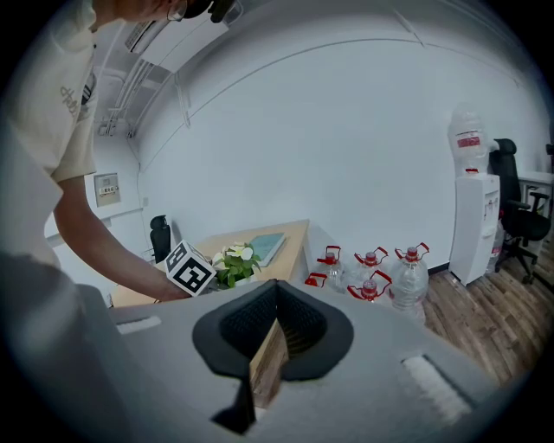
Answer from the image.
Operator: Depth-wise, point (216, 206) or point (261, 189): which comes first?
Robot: point (261, 189)
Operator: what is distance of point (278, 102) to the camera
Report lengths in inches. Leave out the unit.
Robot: 30.5
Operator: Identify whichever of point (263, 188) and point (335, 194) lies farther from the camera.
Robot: point (263, 188)
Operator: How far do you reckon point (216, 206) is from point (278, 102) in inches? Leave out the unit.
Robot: 40.2
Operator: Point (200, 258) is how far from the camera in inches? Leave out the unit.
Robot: 8.2
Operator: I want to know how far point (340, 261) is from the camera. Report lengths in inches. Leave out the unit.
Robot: 31.3
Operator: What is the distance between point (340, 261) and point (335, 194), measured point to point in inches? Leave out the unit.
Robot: 17.7
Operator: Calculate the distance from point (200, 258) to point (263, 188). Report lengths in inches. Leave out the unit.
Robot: 32.6
